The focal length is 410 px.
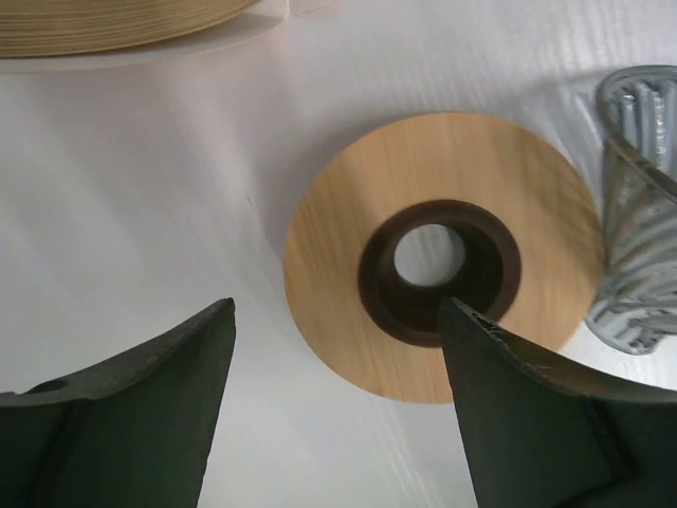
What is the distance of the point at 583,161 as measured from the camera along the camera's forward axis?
161 mm

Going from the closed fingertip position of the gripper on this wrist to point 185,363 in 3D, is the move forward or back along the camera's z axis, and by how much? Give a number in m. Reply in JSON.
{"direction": "back", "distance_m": 0.049}

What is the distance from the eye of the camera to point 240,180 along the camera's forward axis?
171mm

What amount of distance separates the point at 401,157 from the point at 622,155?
0.261ft

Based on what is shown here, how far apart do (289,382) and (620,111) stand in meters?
0.182

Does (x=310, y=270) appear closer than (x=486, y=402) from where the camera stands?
No

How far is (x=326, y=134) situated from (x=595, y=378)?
12.3 centimetres

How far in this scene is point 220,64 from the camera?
15.5 cm

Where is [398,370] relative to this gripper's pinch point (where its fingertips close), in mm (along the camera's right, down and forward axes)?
(26, 30, 25)

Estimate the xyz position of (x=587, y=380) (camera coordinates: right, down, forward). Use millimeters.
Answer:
(45, 23, 76)

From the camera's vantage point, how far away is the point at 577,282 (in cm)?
15.8

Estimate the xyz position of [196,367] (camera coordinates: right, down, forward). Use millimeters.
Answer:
(-38, 29, 108)

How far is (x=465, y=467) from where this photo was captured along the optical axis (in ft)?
0.739

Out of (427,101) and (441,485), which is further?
(441,485)

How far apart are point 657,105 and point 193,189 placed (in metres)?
0.181

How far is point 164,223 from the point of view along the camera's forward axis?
0.180 metres

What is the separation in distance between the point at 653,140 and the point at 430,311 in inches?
4.13

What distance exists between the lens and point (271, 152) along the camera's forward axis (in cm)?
16.6

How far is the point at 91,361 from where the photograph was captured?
0.211m

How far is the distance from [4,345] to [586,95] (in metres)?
0.290

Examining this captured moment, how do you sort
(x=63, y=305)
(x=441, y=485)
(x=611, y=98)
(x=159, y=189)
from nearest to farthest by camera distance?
(x=611, y=98) < (x=159, y=189) < (x=63, y=305) < (x=441, y=485)

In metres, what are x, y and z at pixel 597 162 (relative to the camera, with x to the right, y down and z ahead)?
(0.100, -0.037, 0.161)

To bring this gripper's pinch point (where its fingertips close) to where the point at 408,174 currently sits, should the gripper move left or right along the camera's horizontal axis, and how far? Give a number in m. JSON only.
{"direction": "right", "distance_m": 0.025}

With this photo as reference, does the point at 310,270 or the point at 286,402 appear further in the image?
the point at 286,402

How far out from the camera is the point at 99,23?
0.087m

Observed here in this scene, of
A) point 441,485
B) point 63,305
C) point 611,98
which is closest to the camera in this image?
point 611,98

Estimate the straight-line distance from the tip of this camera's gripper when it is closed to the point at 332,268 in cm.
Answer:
1.6
